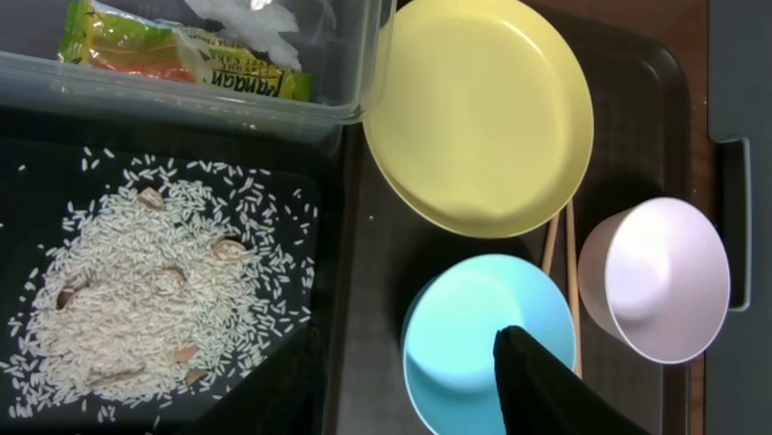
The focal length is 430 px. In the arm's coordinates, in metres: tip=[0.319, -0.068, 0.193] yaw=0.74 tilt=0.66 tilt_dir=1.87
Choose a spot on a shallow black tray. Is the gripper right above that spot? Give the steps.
Shallow black tray: pixel (405, 250)
Where the gripper would land: (308, 283)
Gap right in the picture: about 0.066 m
Gap up in the picture: about 0.023 m
Picture right, in the arm's axes = (cos(yaw), sin(yaw)) = (cos(0.74), sin(0.74)) = (0.738, 0.674)
Picture up, in the arm's axes = (-sin(yaw), cos(yaw)) = (-0.674, 0.738)
Move = gap right * picture right + gap up * picture up = 0.066 * (0.738, 0.674) + 0.023 * (-0.674, 0.738) = (0.033, 0.061) m
Target = tip + move = (0.319, -0.068) + (0.033, 0.061) = (0.352, -0.007) m
Length of the move = sqrt(0.033^2 + 0.061^2) = 0.069 m
Lined up (within 0.02 m)? 0.069 >= 0.02, so no
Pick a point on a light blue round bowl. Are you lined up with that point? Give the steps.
Light blue round bowl: pixel (493, 293)
Where the gripper would land: (308, 283)
Gap right in the picture: about 0.133 m
Gap up in the picture: about -0.008 m
Picture right, in the arm's axes = (cos(yaw), sin(yaw)) = (cos(0.74), sin(0.74)) = (0.738, 0.674)
Picture up, in the arm's axes = (-sin(yaw), cos(yaw)) = (-0.674, 0.738)
Move = gap right * picture right + gap up * picture up = 0.133 * (0.738, 0.674) + (-0.008) * (-0.674, 0.738) = (0.104, 0.084) m
Target = tip + move = (0.319, -0.068) + (0.104, 0.084) = (0.423, 0.016) m
Length of the move = sqrt(0.104^2 + 0.084^2) = 0.134 m
Lined up (within 0.02 m)? 0.134 >= 0.02, so no
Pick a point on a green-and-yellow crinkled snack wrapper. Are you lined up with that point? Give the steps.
Green-and-yellow crinkled snack wrapper: pixel (121, 43)
Where the gripper would land: (308, 283)
Gap right in the picture: about -0.113 m
Gap up in the picture: about 0.136 m
Picture right, in the arm's axes = (cos(yaw), sin(yaw)) = (cos(0.74), sin(0.74)) = (0.738, 0.674)
Picture up, in the arm's axes = (-sin(yaw), cos(yaw)) = (-0.674, 0.738)
Move = gap right * picture right + gap up * picture up = -0.113 * (0.738, 0.674) + 0.136 * (-0.674, 0.738) = (-0.175, 0.024) m
Target = tip + move = (0.319, -0.068) + (-0.175, 0.024) = (0.144, -0.044) m
Length of the move = sqrt((-0.175)^2 + 0.024^2) = 0.177 m
Lined up (within 0.02 m)? 0.177 >= 0.02, so no
